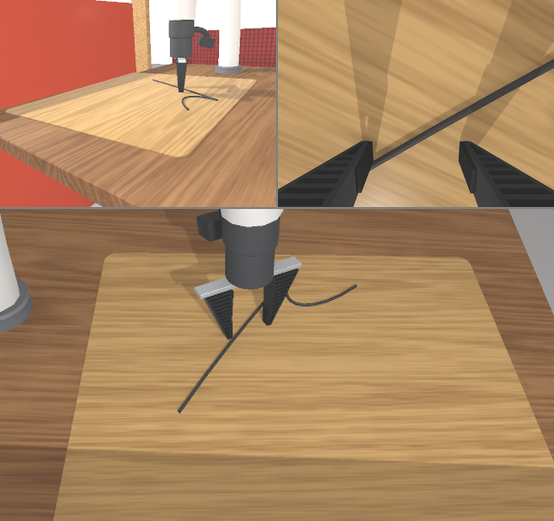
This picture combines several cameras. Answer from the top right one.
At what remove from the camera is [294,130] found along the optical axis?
116 millimetres

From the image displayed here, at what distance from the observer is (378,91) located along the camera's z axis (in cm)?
10.9

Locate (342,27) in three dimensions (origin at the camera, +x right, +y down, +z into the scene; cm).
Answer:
(-3.6, -3.7, 10.0)

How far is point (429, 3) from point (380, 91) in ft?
0.16

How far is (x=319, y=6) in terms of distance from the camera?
0.10m

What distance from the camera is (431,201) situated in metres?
0.13

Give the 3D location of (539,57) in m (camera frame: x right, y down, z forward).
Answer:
(0.062, -0.023, 0.103)

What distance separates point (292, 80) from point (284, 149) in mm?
42

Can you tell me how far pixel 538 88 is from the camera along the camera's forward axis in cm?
10.8

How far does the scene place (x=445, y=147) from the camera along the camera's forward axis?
4.65 inches

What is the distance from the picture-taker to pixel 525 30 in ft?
0.33

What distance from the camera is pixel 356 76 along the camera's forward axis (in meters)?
0.11

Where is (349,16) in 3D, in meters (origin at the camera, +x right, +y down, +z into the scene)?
(-0.032, -0.042, 0.099)

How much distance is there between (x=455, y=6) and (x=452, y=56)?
0.077 ft

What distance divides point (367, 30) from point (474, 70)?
57 millimetres

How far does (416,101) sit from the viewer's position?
111mm
